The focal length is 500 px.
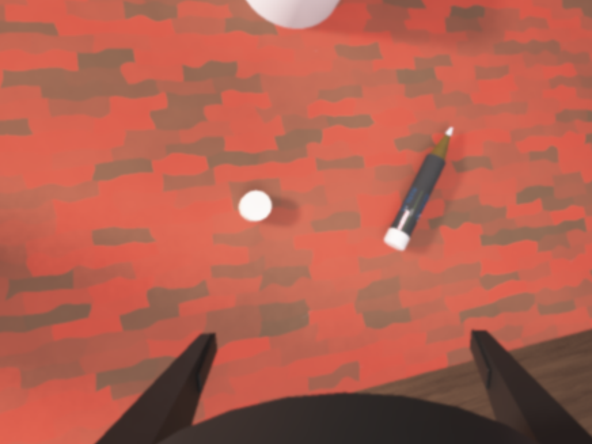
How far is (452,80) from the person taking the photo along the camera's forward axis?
0.442 metres

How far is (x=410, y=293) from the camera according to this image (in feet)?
1.387

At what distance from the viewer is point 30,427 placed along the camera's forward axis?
1.182 ft

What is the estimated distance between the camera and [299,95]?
0.411 meters

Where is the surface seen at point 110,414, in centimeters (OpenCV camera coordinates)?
(-12.7, 13.4, 37.1)

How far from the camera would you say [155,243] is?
38.2cm

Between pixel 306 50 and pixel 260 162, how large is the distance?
10.4cm

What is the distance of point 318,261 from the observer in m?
0.407

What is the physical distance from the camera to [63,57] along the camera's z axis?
1.230ft

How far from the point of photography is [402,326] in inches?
16.52

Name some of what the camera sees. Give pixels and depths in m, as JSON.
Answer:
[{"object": "marker", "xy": [418, 194], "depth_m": 0.409}, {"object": "cap", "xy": [254, 205], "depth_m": 0.382}]

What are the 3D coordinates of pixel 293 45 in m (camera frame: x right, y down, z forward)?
(-0.001, -0.148, 0.412)
